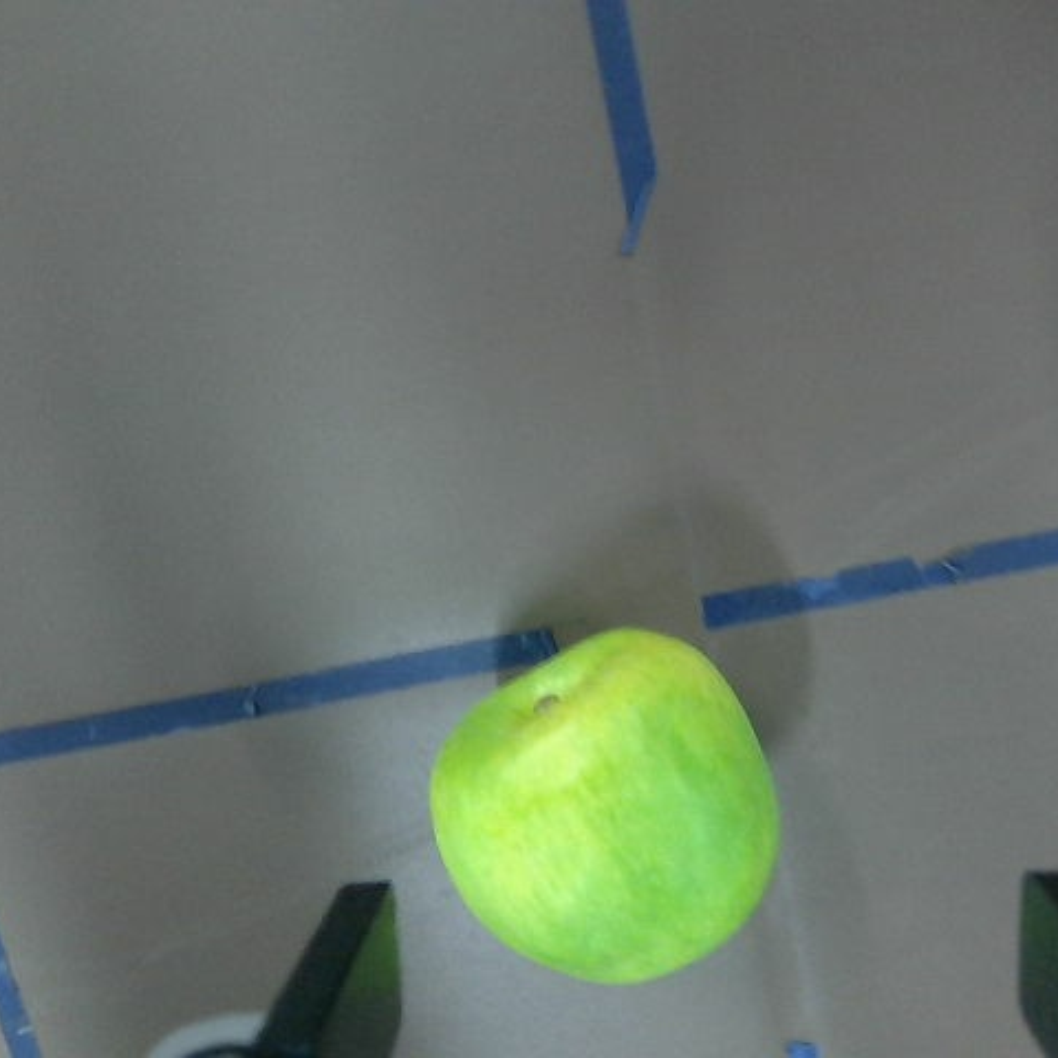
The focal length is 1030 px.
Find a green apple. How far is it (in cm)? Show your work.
Position in the image: (605, 805)
Edges: (534, 668), (683, 965)
Span in the image = √((683 - 534)² + (965 - 668)²) = 332 px
Physical span ≈ 7.8 cm
Depth = focal length · physical span / span in the image = 1030 · 7.8 / 332 = 24.2 cm
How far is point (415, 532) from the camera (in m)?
0.284
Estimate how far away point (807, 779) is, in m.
0.293
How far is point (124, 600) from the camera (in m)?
0.291
